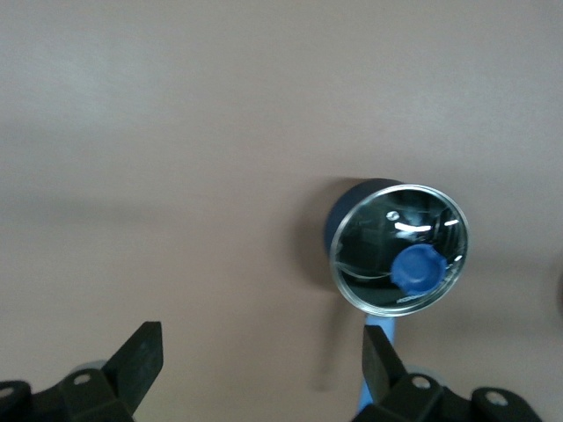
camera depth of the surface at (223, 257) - 48.7 cm
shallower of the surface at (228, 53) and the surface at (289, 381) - the surface at (228, 53)
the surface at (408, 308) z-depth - 43.5 cm
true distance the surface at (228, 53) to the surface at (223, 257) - 26.9 cm
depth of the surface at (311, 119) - 44.7 cm
